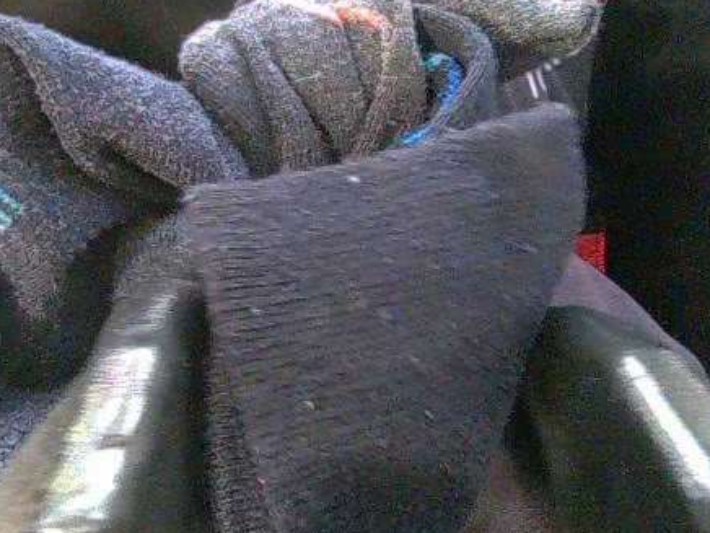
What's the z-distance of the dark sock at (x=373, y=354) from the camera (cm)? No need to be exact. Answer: approximately 8 cm
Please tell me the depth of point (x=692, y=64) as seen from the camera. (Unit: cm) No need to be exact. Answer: approximately 22 cm
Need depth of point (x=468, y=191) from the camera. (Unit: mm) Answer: approximately 88 mm
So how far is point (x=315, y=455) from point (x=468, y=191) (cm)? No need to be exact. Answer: approximately 4 cm
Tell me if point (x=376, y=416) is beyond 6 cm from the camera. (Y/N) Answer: Y
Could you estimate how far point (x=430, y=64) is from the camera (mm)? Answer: approximately 136 mm
